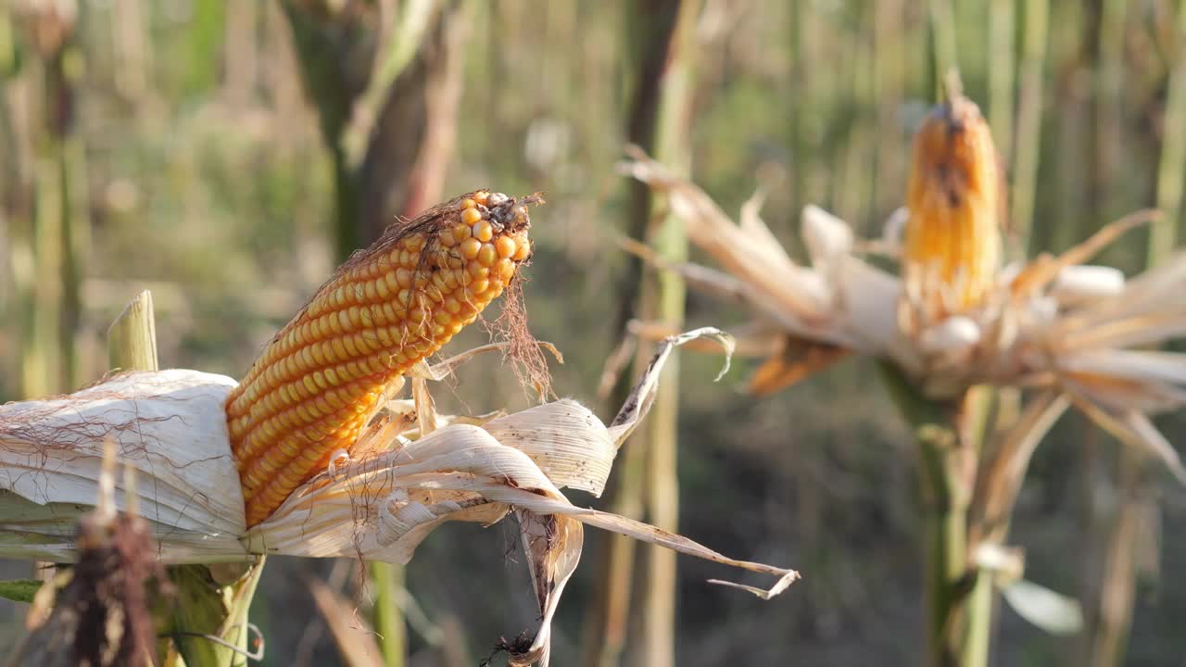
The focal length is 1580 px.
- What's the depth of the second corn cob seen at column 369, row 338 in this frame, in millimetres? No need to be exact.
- 510 mm.
